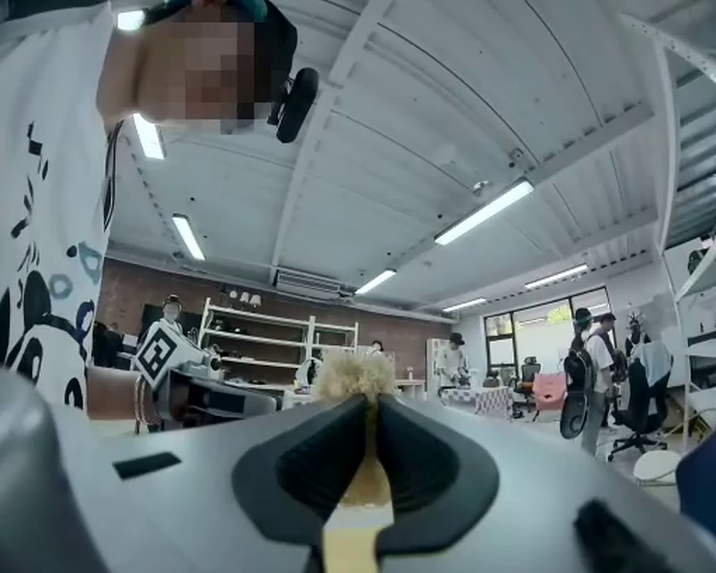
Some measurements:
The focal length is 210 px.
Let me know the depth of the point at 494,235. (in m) 2.7 metres
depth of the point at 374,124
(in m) 1.6 metres
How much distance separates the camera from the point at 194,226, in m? 2.9 metres
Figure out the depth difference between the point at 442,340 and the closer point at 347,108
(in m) 3.8 metres
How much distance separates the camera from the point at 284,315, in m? 4.3 metres
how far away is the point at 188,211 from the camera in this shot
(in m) 2.6 metres
